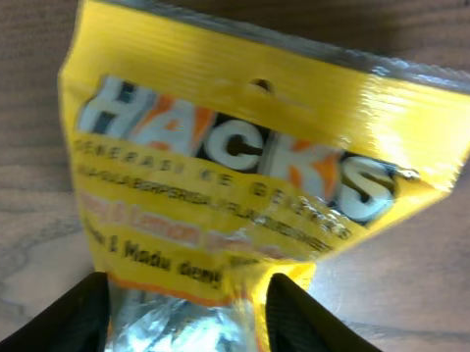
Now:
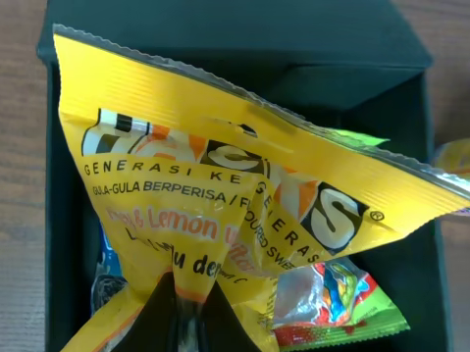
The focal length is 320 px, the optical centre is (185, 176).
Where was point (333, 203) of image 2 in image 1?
moved
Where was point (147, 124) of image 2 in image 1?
moved
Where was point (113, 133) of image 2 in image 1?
moved
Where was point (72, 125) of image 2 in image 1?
moved
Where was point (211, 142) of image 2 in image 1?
moved
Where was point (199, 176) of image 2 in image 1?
moved
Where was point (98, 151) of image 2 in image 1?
moved
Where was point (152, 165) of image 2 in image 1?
moved
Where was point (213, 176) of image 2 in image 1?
moved
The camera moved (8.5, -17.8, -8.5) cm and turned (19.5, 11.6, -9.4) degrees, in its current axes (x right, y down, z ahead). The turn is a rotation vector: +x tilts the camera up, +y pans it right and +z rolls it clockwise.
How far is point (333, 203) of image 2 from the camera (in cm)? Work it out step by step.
In image 1: it moved, so can't triangulate
Estimated depth ≈ 9.5 cm
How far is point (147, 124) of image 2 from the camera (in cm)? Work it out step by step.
In image 1: it moved, so can't triangulate
Estimated depth ≈ 10.3 cm
